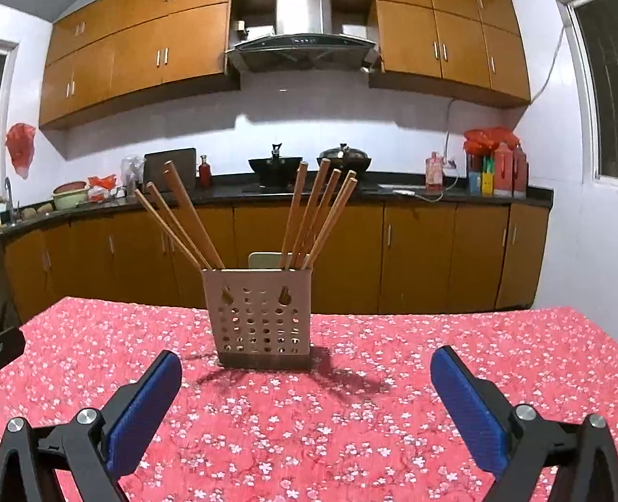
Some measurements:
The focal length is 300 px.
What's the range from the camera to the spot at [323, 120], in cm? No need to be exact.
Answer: 190 centimetres
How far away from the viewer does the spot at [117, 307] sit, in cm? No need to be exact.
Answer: 53 centimetres
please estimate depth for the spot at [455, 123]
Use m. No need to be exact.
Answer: 1.88 metres
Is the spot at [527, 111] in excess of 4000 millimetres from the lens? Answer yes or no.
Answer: No
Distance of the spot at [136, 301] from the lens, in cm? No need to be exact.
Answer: 160 centimetres
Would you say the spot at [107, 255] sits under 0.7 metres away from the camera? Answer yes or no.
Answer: No
